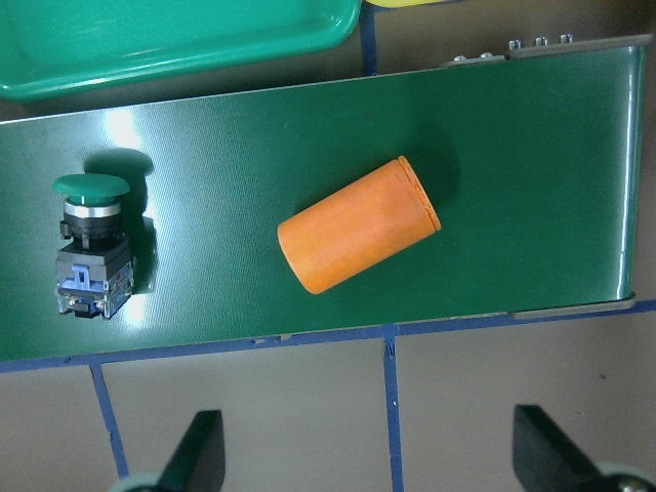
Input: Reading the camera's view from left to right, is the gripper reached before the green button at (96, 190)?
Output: no
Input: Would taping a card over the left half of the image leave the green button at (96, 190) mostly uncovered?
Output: no
